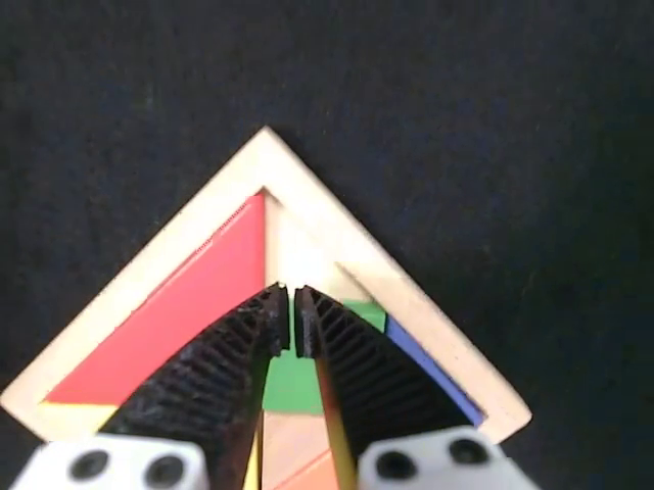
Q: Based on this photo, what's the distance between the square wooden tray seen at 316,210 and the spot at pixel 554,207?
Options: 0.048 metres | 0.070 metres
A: 0.070 metres
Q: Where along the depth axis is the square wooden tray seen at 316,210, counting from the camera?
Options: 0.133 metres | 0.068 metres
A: 0.133 metres
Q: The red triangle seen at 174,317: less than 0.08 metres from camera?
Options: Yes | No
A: No
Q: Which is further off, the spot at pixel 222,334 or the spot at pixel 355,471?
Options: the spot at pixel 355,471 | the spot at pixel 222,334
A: the spot at pixel 222,334
